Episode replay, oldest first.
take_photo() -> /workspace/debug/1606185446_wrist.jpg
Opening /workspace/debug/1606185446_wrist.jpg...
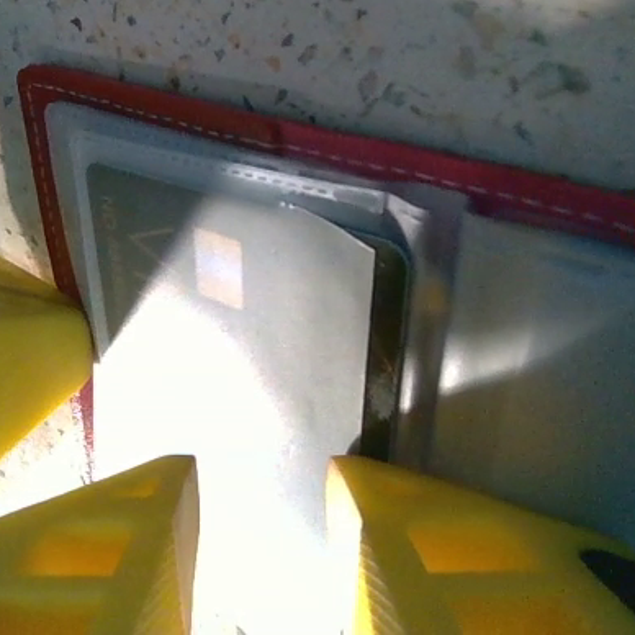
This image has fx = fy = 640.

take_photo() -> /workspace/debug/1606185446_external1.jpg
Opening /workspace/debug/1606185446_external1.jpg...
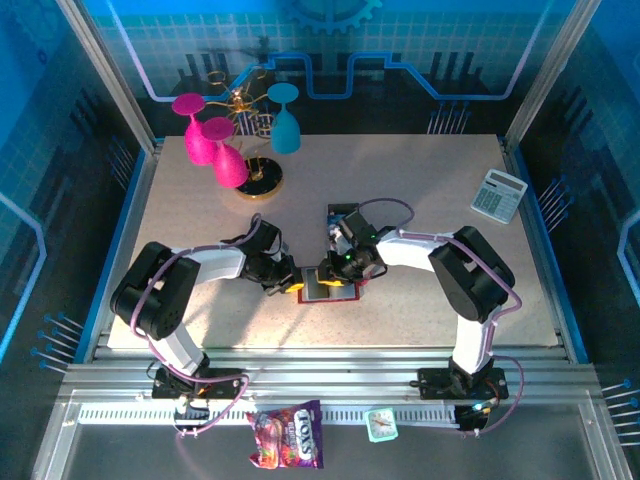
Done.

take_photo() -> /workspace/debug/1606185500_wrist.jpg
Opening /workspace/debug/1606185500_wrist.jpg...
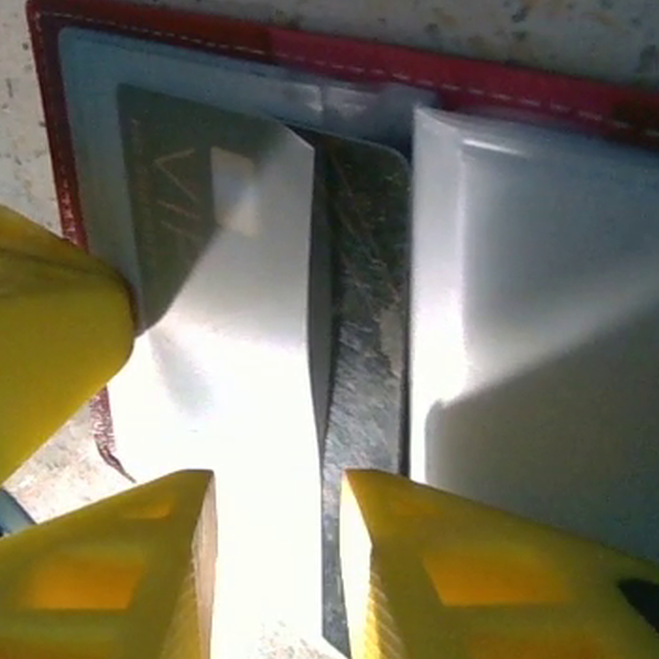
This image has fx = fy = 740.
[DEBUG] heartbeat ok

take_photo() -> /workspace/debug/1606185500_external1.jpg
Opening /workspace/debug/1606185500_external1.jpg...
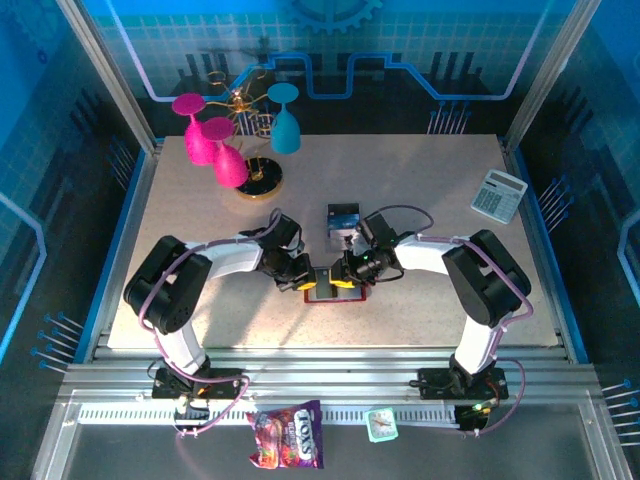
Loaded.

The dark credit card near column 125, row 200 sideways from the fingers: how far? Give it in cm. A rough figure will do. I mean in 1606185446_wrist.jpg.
left 2 centimeters
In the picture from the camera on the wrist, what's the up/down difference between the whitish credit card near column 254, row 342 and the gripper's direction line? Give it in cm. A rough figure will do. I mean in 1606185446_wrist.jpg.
up 2 centimeters
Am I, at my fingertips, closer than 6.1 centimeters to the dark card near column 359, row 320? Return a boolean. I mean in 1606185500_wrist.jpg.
true
